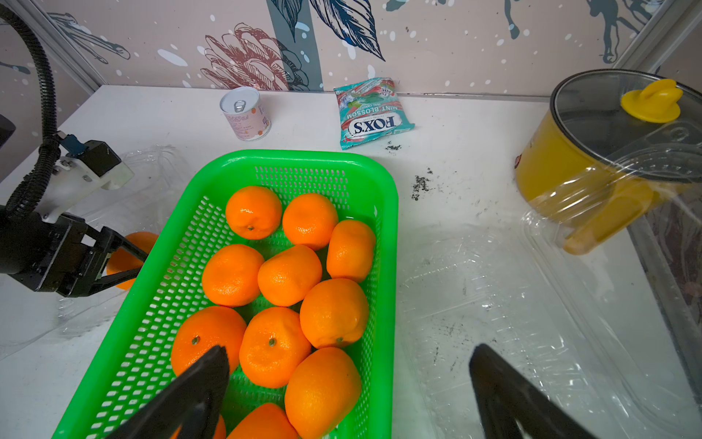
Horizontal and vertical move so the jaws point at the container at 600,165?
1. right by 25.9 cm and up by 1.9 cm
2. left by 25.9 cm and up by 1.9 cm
1
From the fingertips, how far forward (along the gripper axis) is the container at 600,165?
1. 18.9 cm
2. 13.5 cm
1
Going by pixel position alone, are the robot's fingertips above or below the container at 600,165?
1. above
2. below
2
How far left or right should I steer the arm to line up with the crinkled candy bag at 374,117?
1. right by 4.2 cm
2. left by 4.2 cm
1
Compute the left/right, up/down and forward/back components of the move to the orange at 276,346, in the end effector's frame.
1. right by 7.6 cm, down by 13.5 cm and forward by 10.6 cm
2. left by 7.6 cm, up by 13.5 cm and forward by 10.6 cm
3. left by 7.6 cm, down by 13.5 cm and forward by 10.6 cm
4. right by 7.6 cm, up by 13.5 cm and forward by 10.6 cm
3
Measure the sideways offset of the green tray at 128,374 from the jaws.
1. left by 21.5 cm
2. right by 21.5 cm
1
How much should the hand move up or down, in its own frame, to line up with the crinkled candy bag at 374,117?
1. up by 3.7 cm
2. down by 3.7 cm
1
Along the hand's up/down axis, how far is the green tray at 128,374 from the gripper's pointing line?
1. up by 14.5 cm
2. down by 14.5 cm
2
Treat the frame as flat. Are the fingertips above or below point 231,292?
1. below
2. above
1
